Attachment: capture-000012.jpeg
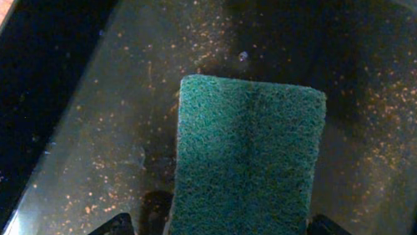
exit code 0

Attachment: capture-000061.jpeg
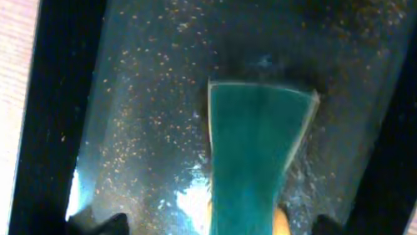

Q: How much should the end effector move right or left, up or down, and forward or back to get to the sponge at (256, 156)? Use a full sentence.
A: From the current fingertip position, the sponge at (256, 156) is reached by moving 0.7 inches to the right, 0.2 inches up and 1.6 inches forward.
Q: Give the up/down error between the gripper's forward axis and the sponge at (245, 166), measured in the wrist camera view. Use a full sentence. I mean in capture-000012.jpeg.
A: Looking through the wrist camera, the vertical separation between the gripper's forward line and the sponge at (245, 166) is 0.8 inches up.
